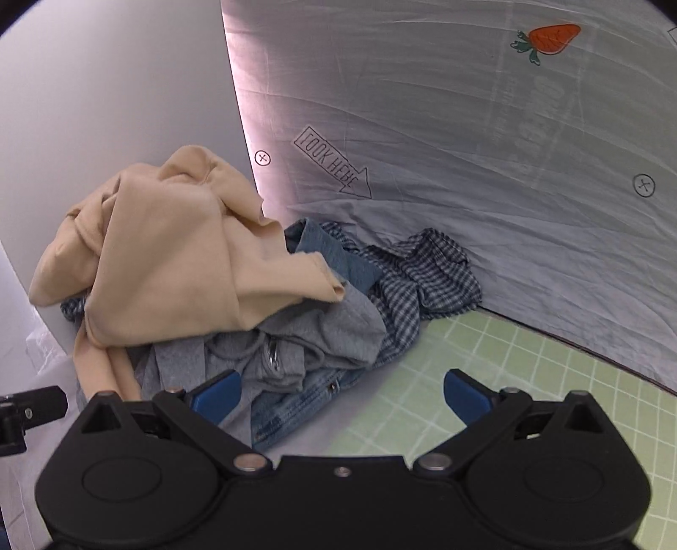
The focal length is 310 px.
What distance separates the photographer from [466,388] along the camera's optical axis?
10.1 centimetres

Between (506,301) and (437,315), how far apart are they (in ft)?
0.305

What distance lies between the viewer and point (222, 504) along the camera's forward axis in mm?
41

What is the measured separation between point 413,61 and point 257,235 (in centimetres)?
25.0

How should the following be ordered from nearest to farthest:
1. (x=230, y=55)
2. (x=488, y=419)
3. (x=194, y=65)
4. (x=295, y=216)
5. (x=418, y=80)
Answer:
(x=488, y=419), (x=418, y=80), (x=194, y=65), (x=230, y=55), (x=295, y=216)

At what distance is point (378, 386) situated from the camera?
0.309 metres

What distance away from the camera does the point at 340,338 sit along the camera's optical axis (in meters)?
0.264

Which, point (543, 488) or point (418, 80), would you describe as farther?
point (418, 80)

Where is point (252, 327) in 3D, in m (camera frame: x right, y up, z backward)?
(-0.079, -0.030, -0.258)

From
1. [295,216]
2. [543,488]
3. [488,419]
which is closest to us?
[543,488]

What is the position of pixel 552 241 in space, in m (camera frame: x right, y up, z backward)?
(0.246, 0.061, -0.313)

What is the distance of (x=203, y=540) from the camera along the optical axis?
32 millimetres

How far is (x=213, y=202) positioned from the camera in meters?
0.211

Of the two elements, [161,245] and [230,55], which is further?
[230,55]

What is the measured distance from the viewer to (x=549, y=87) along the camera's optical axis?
20.4 cm

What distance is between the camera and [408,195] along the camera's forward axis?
1.344 ft

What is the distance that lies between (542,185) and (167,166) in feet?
1.361

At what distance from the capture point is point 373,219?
456 mm

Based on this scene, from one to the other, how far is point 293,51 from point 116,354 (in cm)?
40.9

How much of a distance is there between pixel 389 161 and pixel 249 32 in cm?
29.0

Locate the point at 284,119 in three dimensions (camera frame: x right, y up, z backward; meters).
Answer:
(-0.091, 0.256, -0.411)

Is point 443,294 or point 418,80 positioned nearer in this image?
point 418,80

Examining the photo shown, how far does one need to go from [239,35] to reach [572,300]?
0.581 metres
